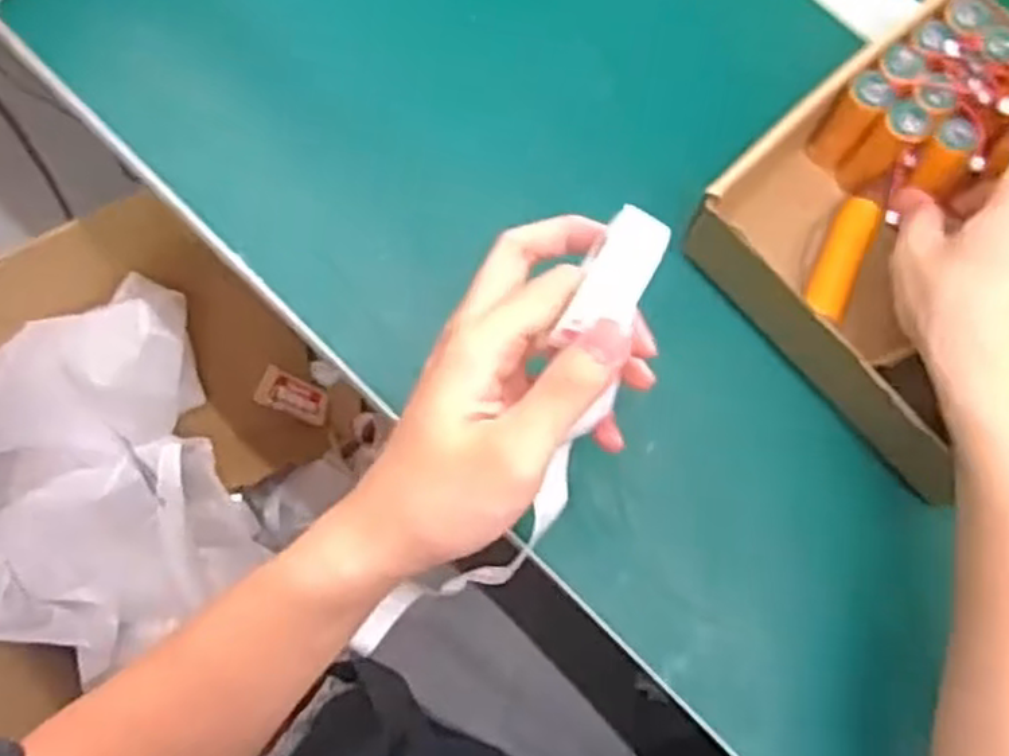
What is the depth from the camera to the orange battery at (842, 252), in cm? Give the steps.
Edges: (866, 196), (817, 317)
True span parallel to the image plane ≈ 7.0 cm
Span in pixels = √((866 − 817)² + (317 − 196)²) = 131 px
Focal length ≈ 980 px
Depth = focal length × true span / span in pixels = 980 × 7.0 / 131 = 52.4 cm
